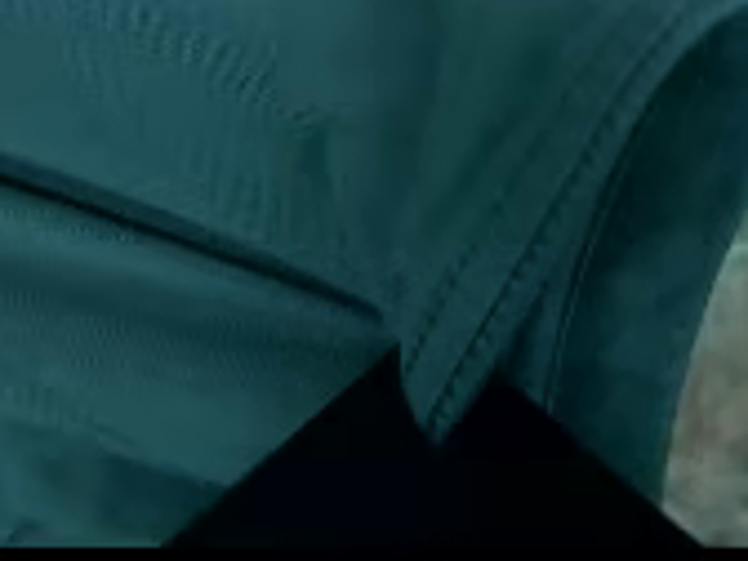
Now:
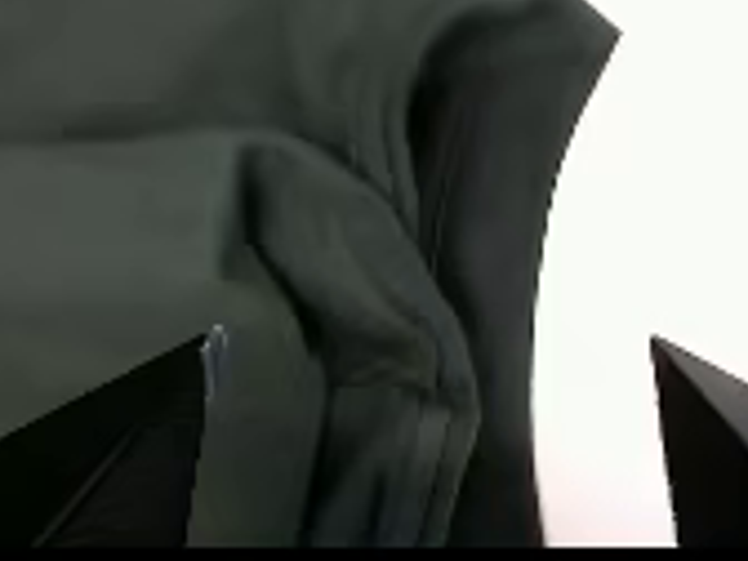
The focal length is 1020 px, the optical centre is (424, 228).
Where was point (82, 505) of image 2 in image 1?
on the gripper
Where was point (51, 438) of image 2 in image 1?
on the gripper
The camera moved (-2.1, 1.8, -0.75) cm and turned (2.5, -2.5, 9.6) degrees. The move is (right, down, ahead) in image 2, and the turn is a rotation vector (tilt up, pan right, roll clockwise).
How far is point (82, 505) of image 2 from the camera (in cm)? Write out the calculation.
In image 1: it moves with the camera, so can't triangulate
Depth by eye ~ 13.9 cm
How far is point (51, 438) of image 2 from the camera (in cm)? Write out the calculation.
In image 1: it moves with the camera, so can't triangulate
Depth by eye ~ 14.9 cm
